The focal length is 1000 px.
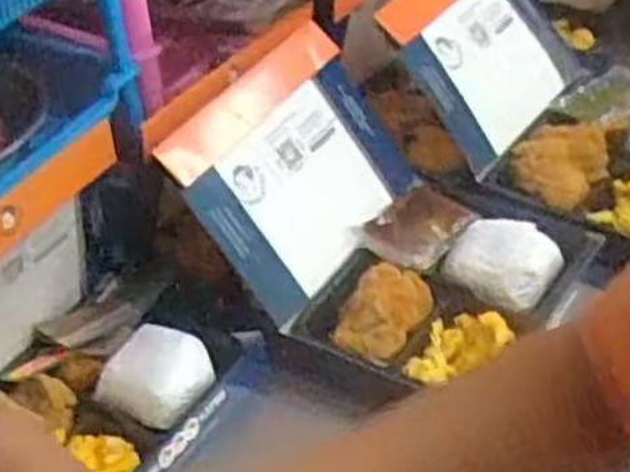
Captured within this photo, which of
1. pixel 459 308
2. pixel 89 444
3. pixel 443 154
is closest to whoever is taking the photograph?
pixel 89 444

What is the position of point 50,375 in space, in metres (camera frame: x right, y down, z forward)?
(-0.200, 0.106, 0.742)

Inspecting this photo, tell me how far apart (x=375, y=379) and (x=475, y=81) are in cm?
33.4

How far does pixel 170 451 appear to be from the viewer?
2.319 feet

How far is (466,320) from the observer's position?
78.2 centimetres

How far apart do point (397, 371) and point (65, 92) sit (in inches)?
14.30

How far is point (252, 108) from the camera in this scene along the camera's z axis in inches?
31.61

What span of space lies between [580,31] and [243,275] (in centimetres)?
54.3

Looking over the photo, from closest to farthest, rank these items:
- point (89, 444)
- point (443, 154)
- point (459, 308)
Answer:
point (89, 444) < point (459, 308) < point (443, 154)

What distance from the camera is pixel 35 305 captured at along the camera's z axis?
77.6 centimetres

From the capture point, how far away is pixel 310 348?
76.3 cm

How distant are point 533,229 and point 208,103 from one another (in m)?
0.284

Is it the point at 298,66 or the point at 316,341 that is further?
the point at 298,66

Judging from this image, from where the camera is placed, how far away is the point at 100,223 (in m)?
0.763

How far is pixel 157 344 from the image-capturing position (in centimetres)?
75.4

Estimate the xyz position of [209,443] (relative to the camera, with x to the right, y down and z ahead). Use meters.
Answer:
(-0.076, 0.149, 0.712)

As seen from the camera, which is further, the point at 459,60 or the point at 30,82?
the point at 459,60

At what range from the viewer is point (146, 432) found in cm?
71.7

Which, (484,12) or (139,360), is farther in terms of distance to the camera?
(484,12)

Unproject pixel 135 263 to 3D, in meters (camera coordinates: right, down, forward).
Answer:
(-0.149, 0.023, 0.820)

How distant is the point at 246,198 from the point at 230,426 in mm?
179

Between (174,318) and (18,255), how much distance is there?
131 mm

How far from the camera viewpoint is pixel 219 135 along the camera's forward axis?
770mm
